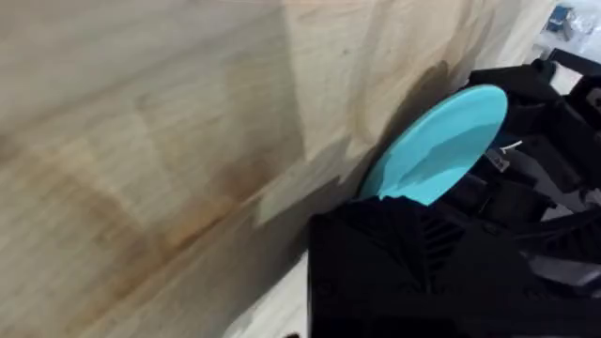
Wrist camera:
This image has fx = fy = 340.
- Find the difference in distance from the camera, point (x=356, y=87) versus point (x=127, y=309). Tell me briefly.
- Subtracting the depth of point (x=127, y=309) from that of point (x=356, y=87) gives 41 millimeters.
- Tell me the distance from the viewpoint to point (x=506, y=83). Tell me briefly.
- In camera coordinates, point (x=506, y=83) has a depth of 243 millimeters.
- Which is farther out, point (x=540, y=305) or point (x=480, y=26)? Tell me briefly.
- When point (x=540, y=305) and point (x=480, y=26) are compared by camera distance, the farther is point (x=480, y=26).
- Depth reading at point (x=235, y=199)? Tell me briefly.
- The camera sees point (x=235, y=199) at a depth of 96 millimeters.
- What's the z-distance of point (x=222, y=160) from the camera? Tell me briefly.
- The depth of point (x=222, y=160) is 81 millimeters.
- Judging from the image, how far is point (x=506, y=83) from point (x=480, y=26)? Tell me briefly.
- The 3D distance between point (x=506, y=83) and point (x=480, y=26) comes to 44 millimeters.
